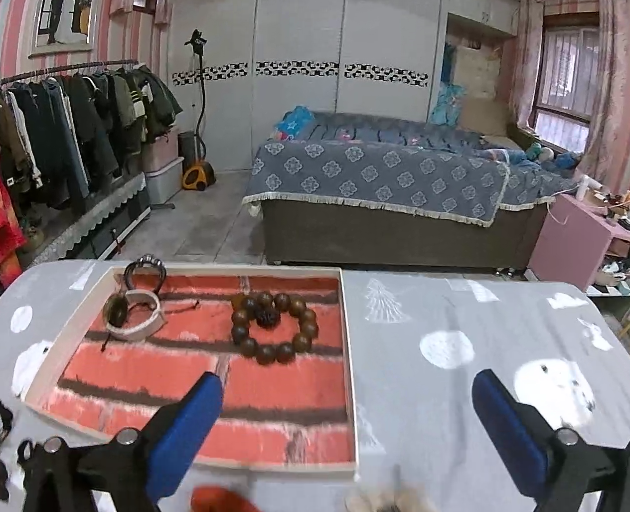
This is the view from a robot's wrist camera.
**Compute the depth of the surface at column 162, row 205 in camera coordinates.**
It's roughly 2.585 meters from the lens.

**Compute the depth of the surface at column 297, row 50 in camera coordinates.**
It's roughly 2.744 meters from the lens.

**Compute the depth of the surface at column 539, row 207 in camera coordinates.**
It's roughly 1.439 meters from the lens.

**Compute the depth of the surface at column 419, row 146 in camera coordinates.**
It's roughly 2.334 meters from the lens.

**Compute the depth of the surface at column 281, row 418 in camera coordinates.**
It's roughly 0.233 meters from the lens.

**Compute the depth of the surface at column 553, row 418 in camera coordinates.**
It's roughly 0.199 meters from the lens.

